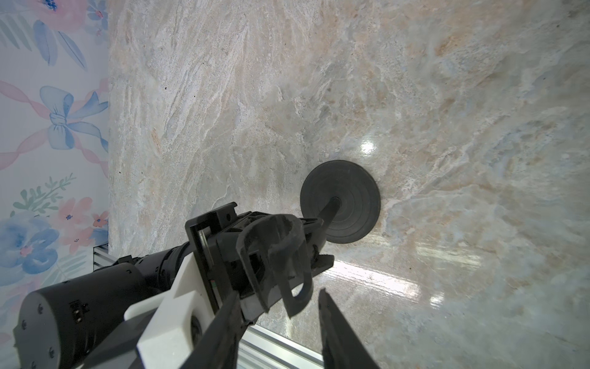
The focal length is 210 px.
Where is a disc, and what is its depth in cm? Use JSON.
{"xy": [339, 178], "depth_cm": 30.7}
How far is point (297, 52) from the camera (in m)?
0.330
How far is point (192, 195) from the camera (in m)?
0.440
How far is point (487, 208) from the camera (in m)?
0.241
